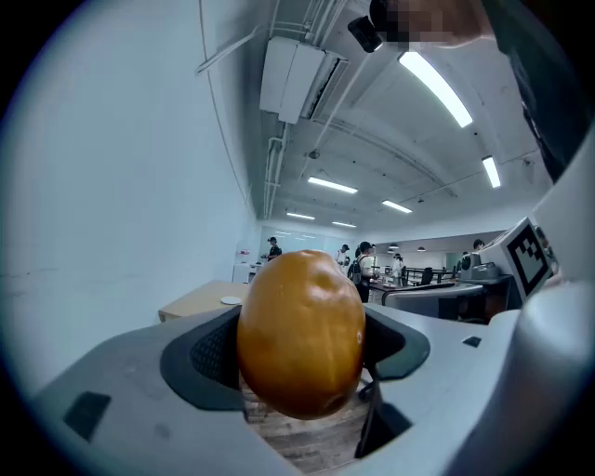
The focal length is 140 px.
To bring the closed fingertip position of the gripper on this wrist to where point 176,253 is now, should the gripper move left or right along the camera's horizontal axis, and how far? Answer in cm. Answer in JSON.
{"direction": "left", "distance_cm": 76.1}

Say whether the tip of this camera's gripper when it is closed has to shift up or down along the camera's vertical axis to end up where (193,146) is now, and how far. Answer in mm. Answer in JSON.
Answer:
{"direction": "up", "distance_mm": 611}

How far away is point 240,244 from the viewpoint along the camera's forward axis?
103.12 inches

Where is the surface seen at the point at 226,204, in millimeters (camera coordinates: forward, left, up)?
(1598, 902, 412)

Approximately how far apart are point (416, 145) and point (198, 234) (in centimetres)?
351.8

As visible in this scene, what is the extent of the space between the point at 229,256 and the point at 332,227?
4379mm

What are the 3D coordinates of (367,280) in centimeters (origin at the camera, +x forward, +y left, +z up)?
(208.4, -110.1, -68.0)

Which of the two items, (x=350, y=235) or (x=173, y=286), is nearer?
(x=173, y=286)

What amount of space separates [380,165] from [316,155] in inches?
78.77

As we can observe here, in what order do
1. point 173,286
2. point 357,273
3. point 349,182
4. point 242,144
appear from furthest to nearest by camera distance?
point 349,182 > point 357,273 > point 242,144 > point 173,286

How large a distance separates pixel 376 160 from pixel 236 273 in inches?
155.34

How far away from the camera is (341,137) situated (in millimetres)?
2361

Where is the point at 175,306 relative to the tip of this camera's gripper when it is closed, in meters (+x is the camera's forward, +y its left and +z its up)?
(0.504, 0.735, -0.347)

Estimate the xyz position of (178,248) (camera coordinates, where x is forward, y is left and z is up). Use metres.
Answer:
(0.711, 0.753, -0.065)

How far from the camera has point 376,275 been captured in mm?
2092

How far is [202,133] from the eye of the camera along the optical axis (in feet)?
2.202

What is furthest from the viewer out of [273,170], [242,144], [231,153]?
[273,170]

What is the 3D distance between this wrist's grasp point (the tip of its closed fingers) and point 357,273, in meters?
2.255

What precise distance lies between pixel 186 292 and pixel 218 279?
0.818 metres

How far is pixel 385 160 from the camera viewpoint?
2.742 metres

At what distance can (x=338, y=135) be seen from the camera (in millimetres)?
2325

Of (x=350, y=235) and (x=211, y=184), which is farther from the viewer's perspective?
(x=350, y=235)

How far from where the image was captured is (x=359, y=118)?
5.580 ft

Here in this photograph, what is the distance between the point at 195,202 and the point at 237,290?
858 millimetres

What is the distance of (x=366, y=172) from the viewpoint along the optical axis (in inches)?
134.22

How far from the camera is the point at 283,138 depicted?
5.836ft

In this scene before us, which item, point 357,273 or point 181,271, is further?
point 357,273
